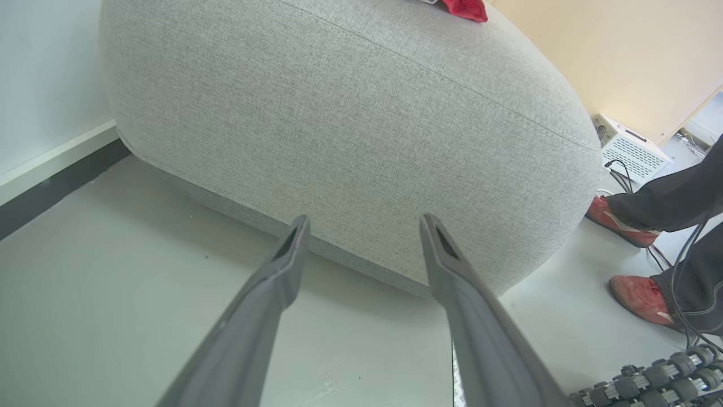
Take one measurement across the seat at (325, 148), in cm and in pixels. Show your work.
True span ~ 49.4 cm
Endpoints: (129, 148), (600, 148)
Span in pixels = 600 - 129 = 471 px
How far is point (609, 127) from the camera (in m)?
1.206
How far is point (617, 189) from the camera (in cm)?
102.9
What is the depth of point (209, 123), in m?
0.260
